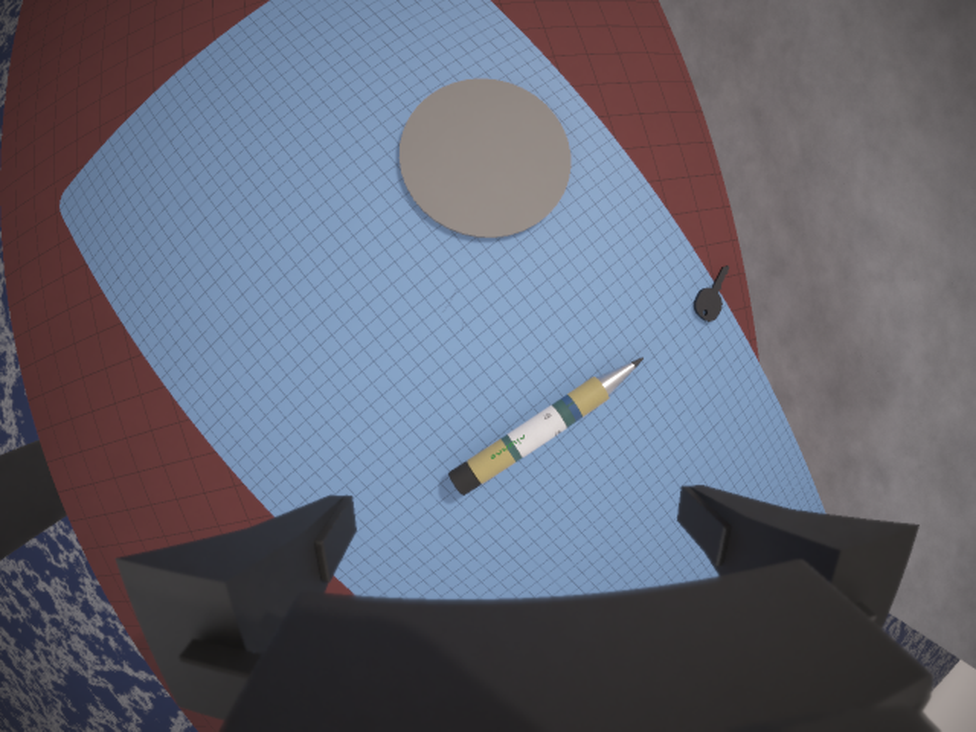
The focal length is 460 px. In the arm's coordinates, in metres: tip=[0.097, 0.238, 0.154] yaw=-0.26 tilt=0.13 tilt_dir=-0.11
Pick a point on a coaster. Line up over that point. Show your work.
Coaster: at (485, 157)
Where the gripper would land: (465, 405)
Offset right in the picture ≈ 0.013 m
Offset up in the picture ≈ 0.144 m
Picture right, in the arm's axes = (cos(yaw), sin(yaw)) = (cos(-0.26), sin(-0.26)) = (0.966, -0.257)
Picture up, in the arm's axes = (-sin(yaw), cos(yaw)) = (0.257, 0.966)
Move = offset right × picture right + offset up × picture up = 0.013 × (0.966, -0.257) + 0.144 × (0.257, 0.966) = (0.050, 0.136) m
Target = tip + move = (0.097, 0.238) + (0.050, 0.136) = (0.147, 0.374) m
Distance to move = √(0.050² + 0.136²) = 0.145 m
Lined up to begin with (within 0.02 m)? 0.145 ≥ 0.02, so no
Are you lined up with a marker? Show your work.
Marker: at (539, 429)
Where the gripper would land: (465, 405)
Offset right in the picture ≈ 0.039 m
Offset up in the picture ≈ -0.012 m
Picture right, in the arm's axes = (cos(yaw), sin(yaw)) = (cos(-0.26), sin(-0.26)) = (0.966, -0.257)
Picture up, in the arm's axes = (-sin(yaw), cos(yaw)) = (0.257, 0.966)
Move = offset right × picture right + offset up × picture up = 0.039 × (0.966, -0.257) + (-0.012) × (0.257, 0.966) = (0.035, -0.022) m
Target = tip + move = (0.097, 0.238) + (0.035, -0.022) = (0.132, 0.216) m
Distance to move = √(0.035² + (-0.022)²) = 0.041 m
Lined up (within 0.02 m)? 0.041 ≥ 0.02, so no
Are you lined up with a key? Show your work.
Key: at (711, 298)
Where the gripper would land: (465, 405)
Offset right in the picture ≈ 0.163 m
Offset up in the picture ≈ 0.063 m
Picture right, in the arm's axes = (cos(yaw), sin(yaw)) = (cos(-0.26), sin(-0.26)) = (0.966, -0.257)
Picture up, in the arm's axes = (-sin(yaw), cos(yaw)) = (0.257, 0.966)
Move = offset right × picture right + offset up × picture up = 0.163 × (0.966, -0.257) + 0.063 × (0.257, 0.966) = (0.174, 0.019) m
Target = tip + move = (0.097, 0.238) + (0.174, 0.019) = (0.271, 0.257) m
Distance to move = √(0.174² + 0.019²) = 0.175 m
Lined up (within 0.02 m)? 0.175 ≥ 0.02, so no
